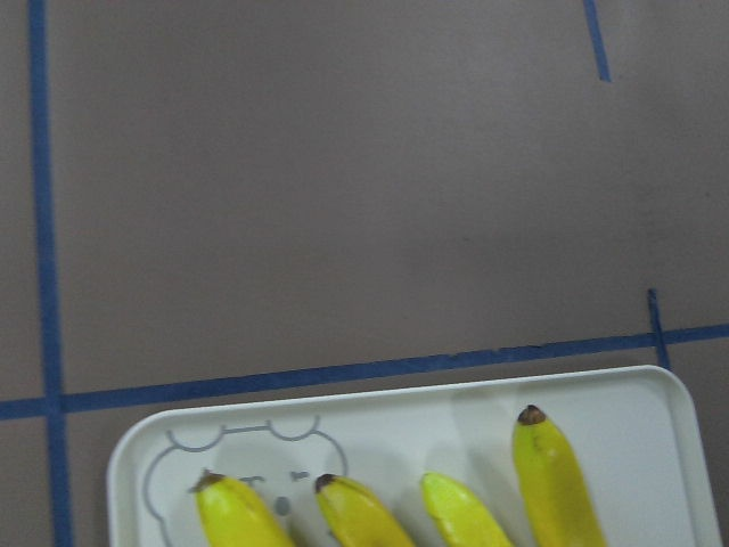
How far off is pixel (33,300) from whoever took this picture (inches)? 12.5 inches
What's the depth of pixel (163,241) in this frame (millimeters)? 337 millimeters
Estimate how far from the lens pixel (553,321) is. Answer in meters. 0.372 meters
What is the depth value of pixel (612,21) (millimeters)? 432 millimeters
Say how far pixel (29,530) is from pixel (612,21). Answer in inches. 21.4 inches
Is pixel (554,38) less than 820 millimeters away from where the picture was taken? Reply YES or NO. YES
